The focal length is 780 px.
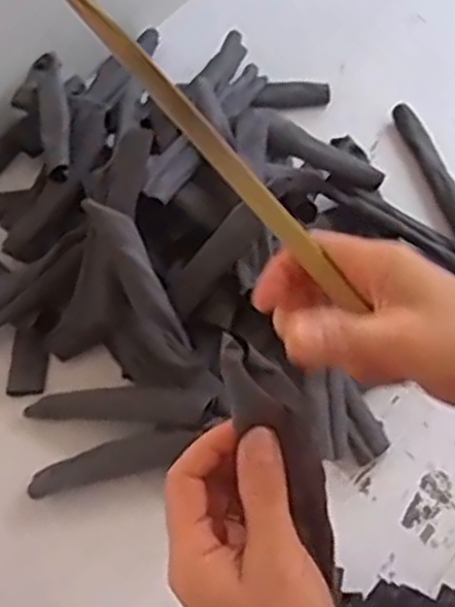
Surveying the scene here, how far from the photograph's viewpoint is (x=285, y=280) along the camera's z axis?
0.40 m

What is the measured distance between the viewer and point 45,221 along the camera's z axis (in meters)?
0.82

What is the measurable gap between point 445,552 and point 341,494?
0.10 m

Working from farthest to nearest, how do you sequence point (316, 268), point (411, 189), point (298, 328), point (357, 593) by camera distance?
1. point (411, 189)
2. point (357, 593)
3. point (316, 268)
4. point (298, 328)

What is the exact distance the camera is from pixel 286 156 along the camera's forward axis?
797mm

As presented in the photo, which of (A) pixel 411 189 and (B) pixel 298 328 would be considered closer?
(B) pixel 298 328

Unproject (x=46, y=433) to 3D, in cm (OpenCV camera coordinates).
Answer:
(-16.8, 11.9, 75.6)

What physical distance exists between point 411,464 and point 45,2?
2.139ft

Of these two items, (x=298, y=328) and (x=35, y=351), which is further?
(x=35, y=351)

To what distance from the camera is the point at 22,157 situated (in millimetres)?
899

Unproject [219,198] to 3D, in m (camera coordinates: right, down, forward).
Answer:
(-0.008, -0.102, 0.755)

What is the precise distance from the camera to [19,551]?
0.71 m

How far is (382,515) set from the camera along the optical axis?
707mm

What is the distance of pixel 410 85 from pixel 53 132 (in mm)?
426

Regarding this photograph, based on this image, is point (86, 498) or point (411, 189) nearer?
point (86, 498)

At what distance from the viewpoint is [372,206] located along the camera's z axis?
81.2cm

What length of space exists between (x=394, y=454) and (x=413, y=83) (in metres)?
0.45

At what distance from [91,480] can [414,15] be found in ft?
2.30

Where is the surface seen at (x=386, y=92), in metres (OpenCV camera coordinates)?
(0.193, -0.256, 0.923)

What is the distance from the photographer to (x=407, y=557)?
690 millimetres

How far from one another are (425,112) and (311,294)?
56.7 cm

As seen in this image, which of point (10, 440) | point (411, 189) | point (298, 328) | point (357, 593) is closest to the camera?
point (298, 328)

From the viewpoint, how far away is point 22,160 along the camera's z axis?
901mm
